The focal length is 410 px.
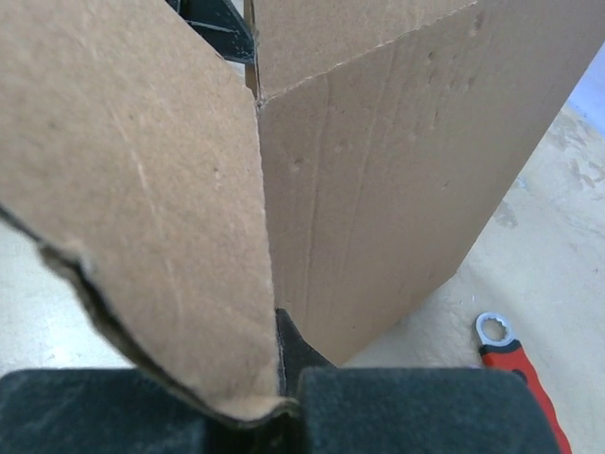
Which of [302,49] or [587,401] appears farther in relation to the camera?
[587,401]

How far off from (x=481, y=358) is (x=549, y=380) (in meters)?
0.054

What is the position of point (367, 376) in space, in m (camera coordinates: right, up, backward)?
(0.005, -0.013, -0.034)

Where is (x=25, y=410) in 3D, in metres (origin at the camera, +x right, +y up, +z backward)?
(-0.022, -0.014, -0.031)

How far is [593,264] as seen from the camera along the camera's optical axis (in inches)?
15.95

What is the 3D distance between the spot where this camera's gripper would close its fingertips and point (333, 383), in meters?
0.115

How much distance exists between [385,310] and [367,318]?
0.023 m

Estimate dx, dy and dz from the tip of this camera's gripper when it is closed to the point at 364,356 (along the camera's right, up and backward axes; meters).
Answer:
(0.062, -0.078, -0.191)

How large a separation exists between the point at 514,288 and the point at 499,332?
0.169 feet

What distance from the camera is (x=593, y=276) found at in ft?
1.303

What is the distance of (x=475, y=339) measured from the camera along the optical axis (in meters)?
0.354

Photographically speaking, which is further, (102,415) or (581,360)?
(581,360)

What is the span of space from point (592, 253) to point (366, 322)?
27.0cm

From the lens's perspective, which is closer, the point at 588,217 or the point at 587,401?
the point at 587,401

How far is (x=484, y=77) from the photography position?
16.2cm

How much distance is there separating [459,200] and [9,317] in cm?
36.1

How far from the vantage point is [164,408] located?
0.033 meters

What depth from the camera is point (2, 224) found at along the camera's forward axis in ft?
1.229

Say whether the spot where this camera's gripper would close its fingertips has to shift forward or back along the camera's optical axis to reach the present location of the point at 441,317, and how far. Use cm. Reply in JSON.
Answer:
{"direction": "forward", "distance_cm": 21.5}

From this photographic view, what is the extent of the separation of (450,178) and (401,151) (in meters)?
0.064

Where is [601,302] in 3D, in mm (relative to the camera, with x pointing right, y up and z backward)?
(269, -68, -384)

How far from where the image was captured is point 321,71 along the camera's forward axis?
4.01 inches

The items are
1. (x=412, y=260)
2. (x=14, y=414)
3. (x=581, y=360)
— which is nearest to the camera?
(x=14, y=414)

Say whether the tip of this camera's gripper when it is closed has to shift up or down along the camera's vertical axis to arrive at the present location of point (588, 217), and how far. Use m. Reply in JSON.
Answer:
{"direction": "up", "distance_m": 0.038}

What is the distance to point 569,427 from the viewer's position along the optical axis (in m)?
0.322

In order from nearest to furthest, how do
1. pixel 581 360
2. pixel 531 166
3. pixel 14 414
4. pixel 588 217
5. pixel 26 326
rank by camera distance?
pixel 14 414 < pixel 26 326 < pixel 581 360 < pixel 588 217 < pixel 531 166

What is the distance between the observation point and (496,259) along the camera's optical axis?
0.399 m
